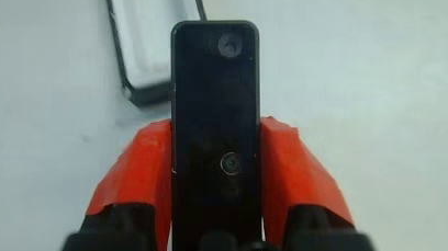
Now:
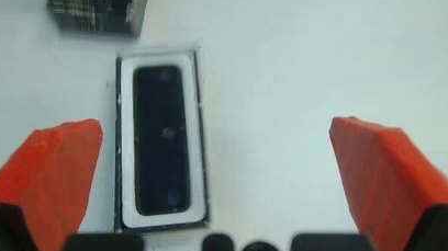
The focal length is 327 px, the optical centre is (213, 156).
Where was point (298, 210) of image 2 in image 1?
[314, 50]
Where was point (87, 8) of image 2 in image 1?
out of view
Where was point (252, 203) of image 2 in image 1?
[262, 52]
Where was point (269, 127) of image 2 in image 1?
out of view
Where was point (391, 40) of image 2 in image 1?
out of view
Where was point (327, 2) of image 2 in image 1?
out of view
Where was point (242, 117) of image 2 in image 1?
out of view
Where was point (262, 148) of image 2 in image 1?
out of view
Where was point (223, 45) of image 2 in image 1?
out of view
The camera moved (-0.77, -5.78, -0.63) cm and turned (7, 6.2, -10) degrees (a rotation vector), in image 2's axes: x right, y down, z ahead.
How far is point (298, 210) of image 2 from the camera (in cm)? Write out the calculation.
Same point in image 1: (314, 50)
Lens distortion: small
Without the rotation = (314, 50) rotated by (-7, -6.2, 10) degrees = (287, 110)
Shift in y = 110 - 210 = -100 px
Pixels from centre = 110 - 156 = -46 px
Depth = (focal length × move down - pixels from centre × move ahead) / shift = (327 × (-5.78) - (-46) × (-0.63)) / (-100) = (-1890.06 - 28.98) / (-100) = -1919.04 / (-100) = 19.2 cm
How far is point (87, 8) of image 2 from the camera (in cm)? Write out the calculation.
Same point in image 1: out of view, so can't triangulate
Depth ≈ 20.1 cm
